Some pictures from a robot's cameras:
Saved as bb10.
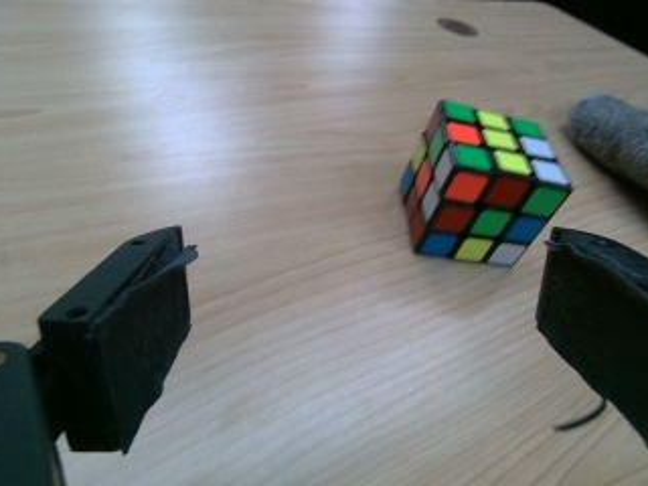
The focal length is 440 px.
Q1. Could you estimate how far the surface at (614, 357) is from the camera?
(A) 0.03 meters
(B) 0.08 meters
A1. (B) 0.08 meters

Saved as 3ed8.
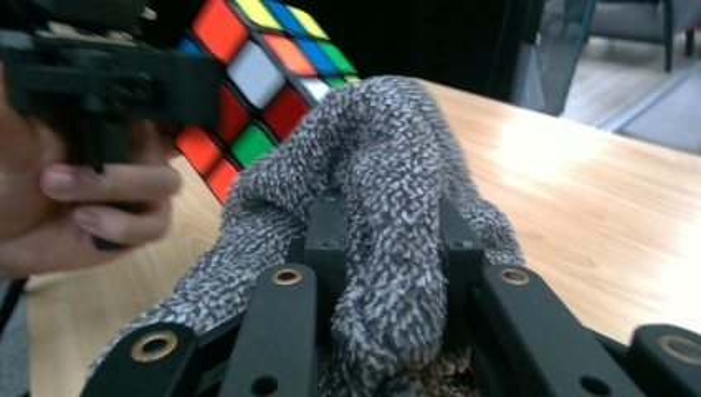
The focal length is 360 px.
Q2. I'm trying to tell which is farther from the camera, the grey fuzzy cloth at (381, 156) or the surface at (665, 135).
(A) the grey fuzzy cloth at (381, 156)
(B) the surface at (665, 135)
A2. (B) the surface at (665, 135)

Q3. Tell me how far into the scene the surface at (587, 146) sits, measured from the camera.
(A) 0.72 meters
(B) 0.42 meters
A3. (B) 0.42 meters

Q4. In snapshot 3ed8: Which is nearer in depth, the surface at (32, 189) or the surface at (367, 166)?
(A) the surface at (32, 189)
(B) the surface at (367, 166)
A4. (B) the surface at (367, 166)

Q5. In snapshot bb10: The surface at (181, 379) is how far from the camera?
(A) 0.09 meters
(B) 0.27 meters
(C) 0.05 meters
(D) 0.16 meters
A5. (D) 0.16 meters

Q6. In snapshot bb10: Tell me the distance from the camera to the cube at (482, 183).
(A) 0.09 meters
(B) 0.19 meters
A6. (B) 0.19 meters

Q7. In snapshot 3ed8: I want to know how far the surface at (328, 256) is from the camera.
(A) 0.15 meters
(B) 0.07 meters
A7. (B) 0.07 meters

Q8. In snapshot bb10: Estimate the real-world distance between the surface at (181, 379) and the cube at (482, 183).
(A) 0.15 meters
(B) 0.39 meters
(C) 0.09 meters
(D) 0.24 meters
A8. (A) 0.15 meters

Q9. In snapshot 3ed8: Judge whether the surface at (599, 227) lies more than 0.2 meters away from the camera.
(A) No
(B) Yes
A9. (B) Yes

